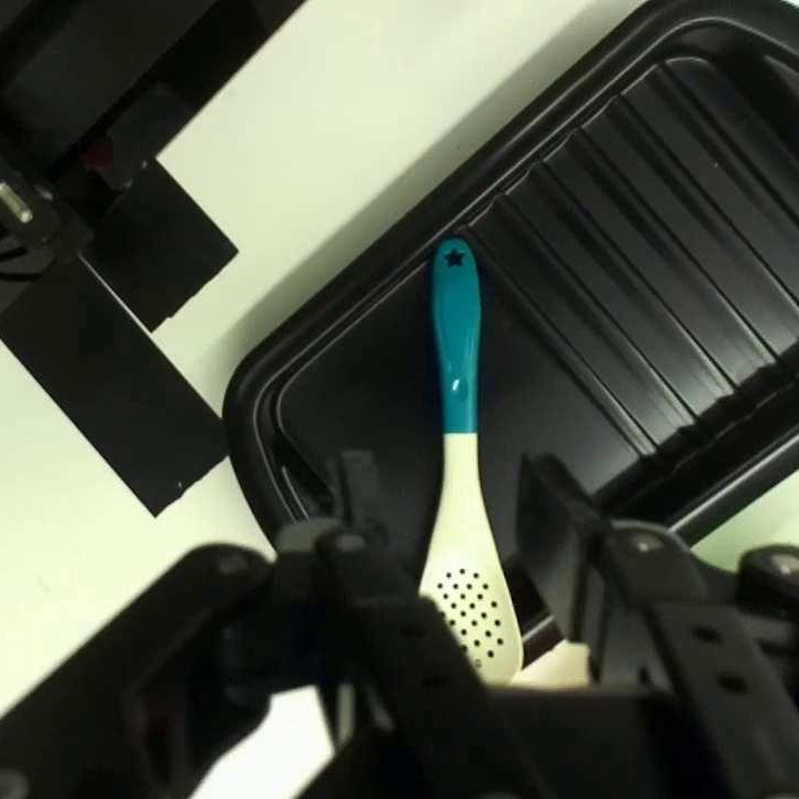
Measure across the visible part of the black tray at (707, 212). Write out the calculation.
True size ≈ 15.4 cm
Edges: (460, 170), (751, 500)
Apparent size = √((751 − 460)² + (500 − 170)²) = 440 px
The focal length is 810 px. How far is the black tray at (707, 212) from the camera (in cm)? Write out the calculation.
Depth = focal length × true size / apparent size = 810 × 15.4 / 440 = 28.4 cm
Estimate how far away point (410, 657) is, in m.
0.093
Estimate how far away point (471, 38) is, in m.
0.301
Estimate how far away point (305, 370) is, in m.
0.322
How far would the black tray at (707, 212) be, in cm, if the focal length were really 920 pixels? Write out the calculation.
Depth = focal length × true size / apparent size = 920 × 15.4 / 440 = 32.2 cm
